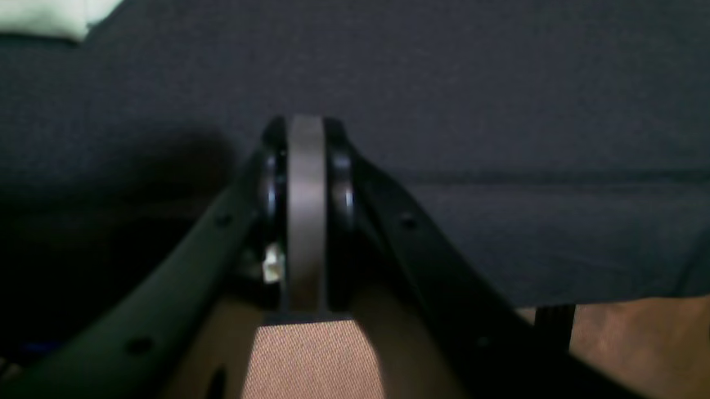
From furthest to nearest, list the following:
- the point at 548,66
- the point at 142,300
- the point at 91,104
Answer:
1. the point at 548,66
2. the point at 91,104
3. the point at 142,300

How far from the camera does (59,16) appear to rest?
125 mm

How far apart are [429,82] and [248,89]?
69 mm

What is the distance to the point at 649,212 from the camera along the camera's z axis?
22.1 centimetres

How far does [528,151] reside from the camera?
0.195 m

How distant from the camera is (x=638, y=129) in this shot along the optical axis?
211mm

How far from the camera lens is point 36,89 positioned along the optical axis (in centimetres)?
13.1

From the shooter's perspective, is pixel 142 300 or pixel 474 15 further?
pixel 474 15

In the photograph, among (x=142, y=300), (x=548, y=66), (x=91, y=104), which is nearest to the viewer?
(x=142, y=300)

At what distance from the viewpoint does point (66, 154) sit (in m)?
0.138

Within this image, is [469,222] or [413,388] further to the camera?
[469,222]

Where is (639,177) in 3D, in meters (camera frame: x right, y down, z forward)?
(0.130, -0.010, 0.218)

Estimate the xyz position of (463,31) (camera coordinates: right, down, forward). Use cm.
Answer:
(4.1, -6.4, 17.4)

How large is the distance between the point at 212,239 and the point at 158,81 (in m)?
0.091

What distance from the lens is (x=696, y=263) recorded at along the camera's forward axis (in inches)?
9.44

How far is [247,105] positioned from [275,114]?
10 mm

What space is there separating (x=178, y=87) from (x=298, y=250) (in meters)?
0.086

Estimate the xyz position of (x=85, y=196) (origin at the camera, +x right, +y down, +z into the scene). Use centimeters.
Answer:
(-9.1, -0.1, 14.3)

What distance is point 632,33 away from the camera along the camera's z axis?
199mm

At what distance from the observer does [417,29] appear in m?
0.168

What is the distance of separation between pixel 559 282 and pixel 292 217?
0.541 ft

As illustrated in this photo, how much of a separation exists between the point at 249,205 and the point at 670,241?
225mm
